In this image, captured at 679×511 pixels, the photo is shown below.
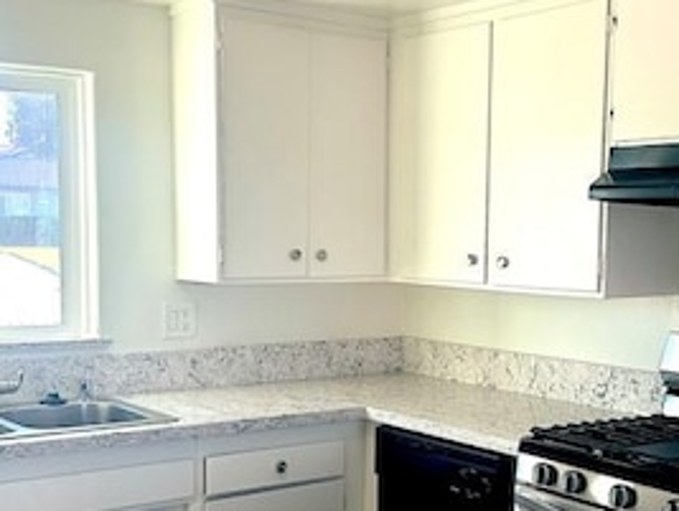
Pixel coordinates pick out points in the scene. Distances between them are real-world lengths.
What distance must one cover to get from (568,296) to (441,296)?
85 cm

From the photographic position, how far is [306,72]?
362cm

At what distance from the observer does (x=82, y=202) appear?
3621 millimetres

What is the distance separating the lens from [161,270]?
12.2 ft

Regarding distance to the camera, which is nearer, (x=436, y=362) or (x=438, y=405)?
(x=438, y=405)

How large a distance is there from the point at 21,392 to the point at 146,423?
53 cm

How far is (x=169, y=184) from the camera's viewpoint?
12.2 feet

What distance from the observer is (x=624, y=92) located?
2930 mm

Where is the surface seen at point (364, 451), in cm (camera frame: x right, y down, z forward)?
(8, 61, 346)

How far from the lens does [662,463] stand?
245 centimetres

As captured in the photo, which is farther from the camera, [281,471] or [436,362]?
[436,362]

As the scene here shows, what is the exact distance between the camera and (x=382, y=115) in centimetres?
379

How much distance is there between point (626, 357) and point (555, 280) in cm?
37

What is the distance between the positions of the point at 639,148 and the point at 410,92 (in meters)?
1.03

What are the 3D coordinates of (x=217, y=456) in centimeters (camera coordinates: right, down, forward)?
(-35, 58, 318)

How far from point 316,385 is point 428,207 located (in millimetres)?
740

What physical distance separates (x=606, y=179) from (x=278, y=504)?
1.35m

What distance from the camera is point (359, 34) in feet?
12.2

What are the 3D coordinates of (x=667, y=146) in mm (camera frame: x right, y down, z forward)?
(829, -275, 2796)

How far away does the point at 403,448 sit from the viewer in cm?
328
